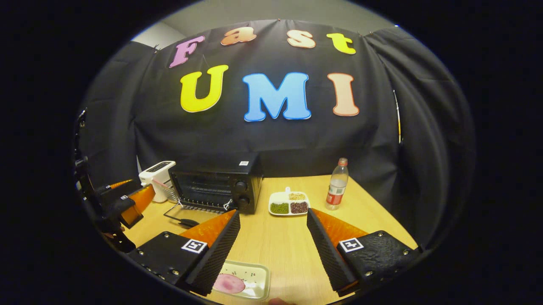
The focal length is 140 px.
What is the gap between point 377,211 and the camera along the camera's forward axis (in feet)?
1.18

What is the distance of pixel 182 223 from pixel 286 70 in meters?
0.85

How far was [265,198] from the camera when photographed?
543 millimetres

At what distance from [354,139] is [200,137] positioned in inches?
32.39

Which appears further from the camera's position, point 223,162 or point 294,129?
point 294,129

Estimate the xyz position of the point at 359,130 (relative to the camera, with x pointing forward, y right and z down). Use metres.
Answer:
(0.627, 0.474, -0.160)

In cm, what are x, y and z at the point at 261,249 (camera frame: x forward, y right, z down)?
(27.6, -3.0, 27.8)

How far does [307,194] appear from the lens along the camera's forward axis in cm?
54.8

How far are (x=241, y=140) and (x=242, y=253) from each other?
53.6 centimetres

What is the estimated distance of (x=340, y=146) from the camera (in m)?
0.65

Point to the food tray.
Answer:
(248, 279)

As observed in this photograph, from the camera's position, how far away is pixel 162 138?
0.62 meters

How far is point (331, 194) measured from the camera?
42.1 centimetres

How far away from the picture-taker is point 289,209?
0.43 m

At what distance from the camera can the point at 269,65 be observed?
52.3 cm

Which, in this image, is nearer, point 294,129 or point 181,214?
point 181,214

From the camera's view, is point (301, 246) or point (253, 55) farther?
point (253, 55)

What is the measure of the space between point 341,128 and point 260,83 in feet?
1.57
